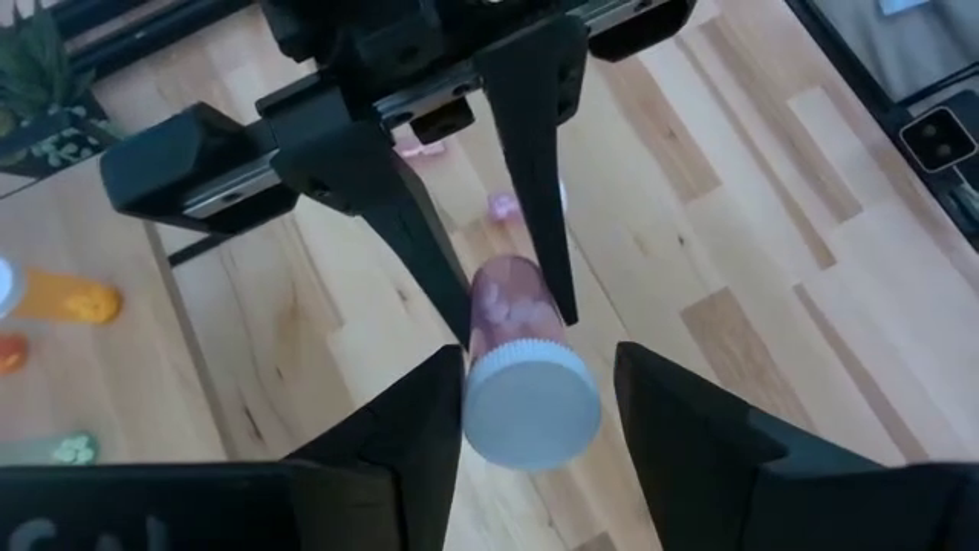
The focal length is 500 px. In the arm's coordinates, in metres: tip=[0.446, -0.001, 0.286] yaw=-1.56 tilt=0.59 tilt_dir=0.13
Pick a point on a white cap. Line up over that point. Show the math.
White cap: pixel (533, 401)
Going straight down, the gripper lands at: (540, 366)
Gap right in the picture ≈ -0.002 m
Gap up in the picture ≈ -0.008 m
Picture right, in the arm's axes = (cos(yaw), sin(yaw)) = (cos(-1.56), sin(-1.56)) = (0.011, -1.000)
Picture up, in the arm's axes = (-sin(yaw), cos(yaw)) = (1.000, 0.011)
Move = gap right · picture right + gap up · picture up = -0.002 · (0.011, -1.000) + (-0.008) · (1.000, 0.011) = (-0.008, 0.002) m
Goal = tip + move = (0.446, -0.001) + (-0.008, 0.002) = (0.438, 0.001) m
Length of the move = √((-0.008)² + 0.002²) = 0.008 m
Lined up before moving (within 0.02 m)? 0.008 < 0.02, so yes
